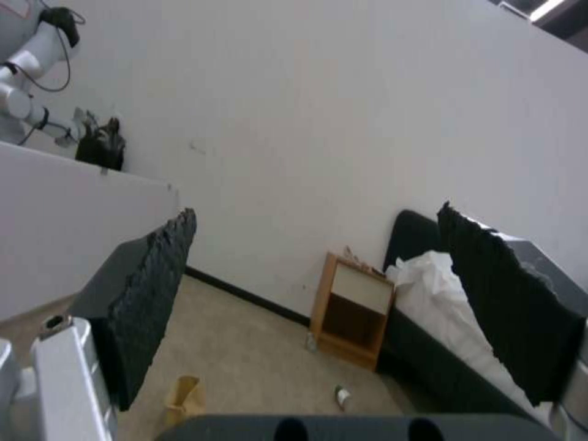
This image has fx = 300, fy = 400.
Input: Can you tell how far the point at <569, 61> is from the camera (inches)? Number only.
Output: 85.1
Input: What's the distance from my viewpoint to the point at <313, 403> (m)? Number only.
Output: 1.224
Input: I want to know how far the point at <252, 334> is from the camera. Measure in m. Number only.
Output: 1.584
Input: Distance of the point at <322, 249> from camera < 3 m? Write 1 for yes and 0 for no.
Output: 1
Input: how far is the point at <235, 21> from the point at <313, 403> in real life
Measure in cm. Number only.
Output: 180.8
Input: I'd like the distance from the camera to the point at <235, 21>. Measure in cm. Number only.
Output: 198.4
